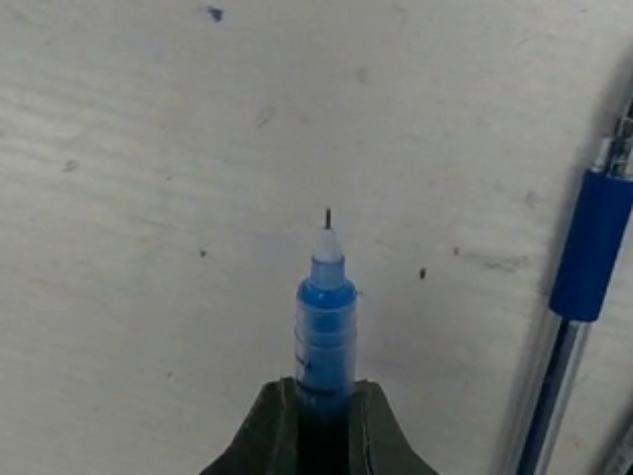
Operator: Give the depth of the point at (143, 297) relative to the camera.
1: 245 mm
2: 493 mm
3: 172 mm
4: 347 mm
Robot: 3: 172 mm
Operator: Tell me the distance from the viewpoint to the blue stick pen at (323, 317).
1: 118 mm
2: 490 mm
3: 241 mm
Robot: 1: 118 mm
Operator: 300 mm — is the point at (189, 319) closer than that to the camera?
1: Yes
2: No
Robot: 1: Yes
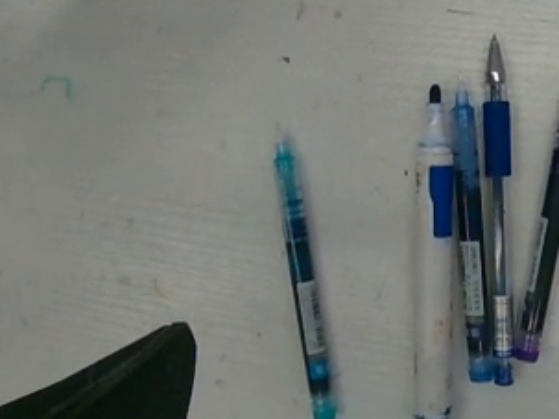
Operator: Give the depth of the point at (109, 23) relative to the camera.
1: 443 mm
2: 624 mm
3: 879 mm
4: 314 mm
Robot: 4: 314 mm
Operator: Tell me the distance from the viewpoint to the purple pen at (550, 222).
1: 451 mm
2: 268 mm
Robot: 2: 268 mm
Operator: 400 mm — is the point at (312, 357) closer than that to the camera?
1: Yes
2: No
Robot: 1: Yes
